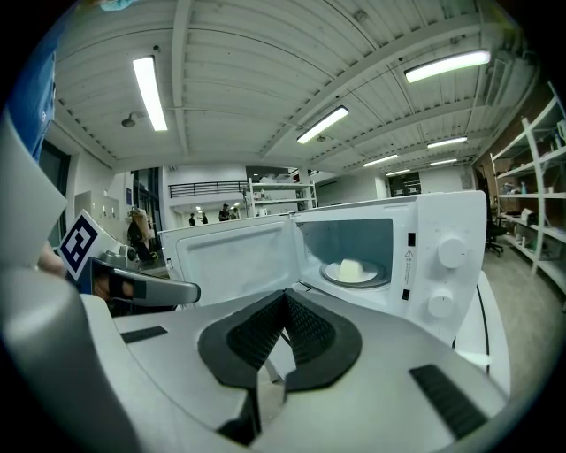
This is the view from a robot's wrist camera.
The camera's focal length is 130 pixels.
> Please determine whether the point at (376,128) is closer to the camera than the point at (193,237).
No.
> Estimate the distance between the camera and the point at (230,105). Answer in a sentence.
The depth is 165 cm.
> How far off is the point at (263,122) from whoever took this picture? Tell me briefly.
About 226 cm from the camera.
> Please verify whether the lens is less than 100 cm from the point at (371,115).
No.
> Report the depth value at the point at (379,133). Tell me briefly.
Close to 252 cm.
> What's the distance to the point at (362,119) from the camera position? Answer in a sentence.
The depth is 223 cm.
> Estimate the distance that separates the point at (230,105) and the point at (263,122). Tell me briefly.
Roughly 78 cm.
